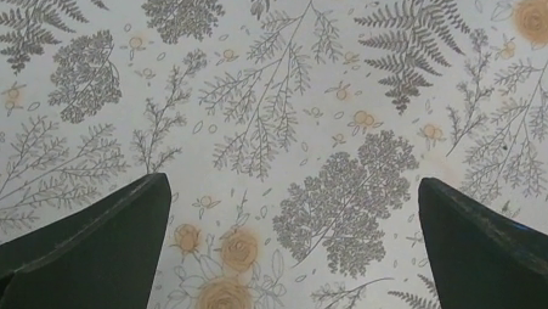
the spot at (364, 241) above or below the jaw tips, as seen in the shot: Below.
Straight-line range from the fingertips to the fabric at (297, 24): 27 cm.
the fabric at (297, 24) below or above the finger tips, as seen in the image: Above.
